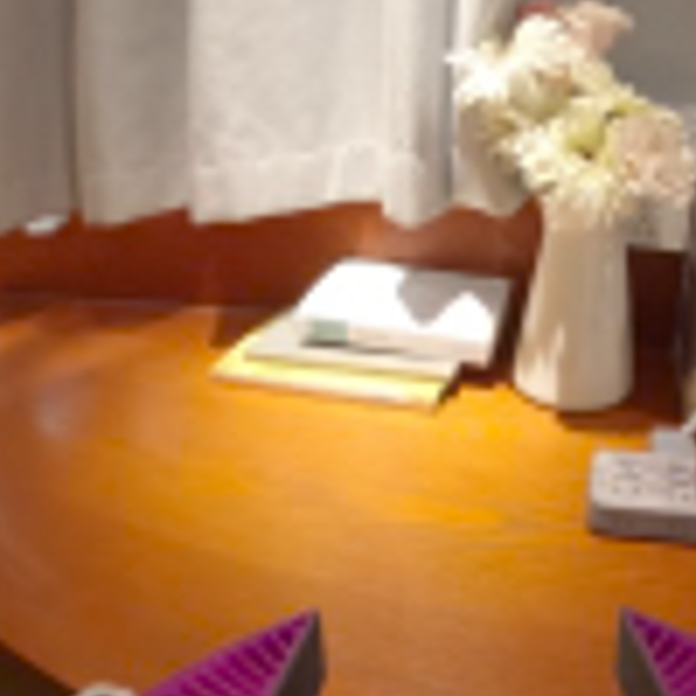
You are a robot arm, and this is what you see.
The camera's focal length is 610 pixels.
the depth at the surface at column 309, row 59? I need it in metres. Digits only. 0.658
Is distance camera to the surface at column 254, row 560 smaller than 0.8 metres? Yes.
